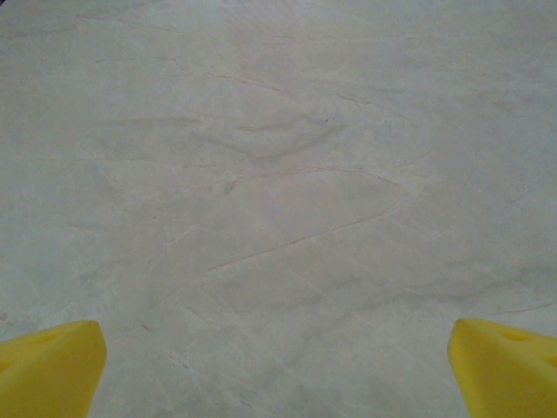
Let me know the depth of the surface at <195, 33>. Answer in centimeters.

29.3

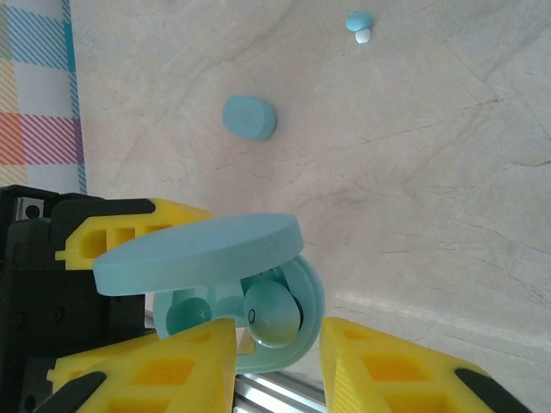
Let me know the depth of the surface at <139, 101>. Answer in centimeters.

49.1

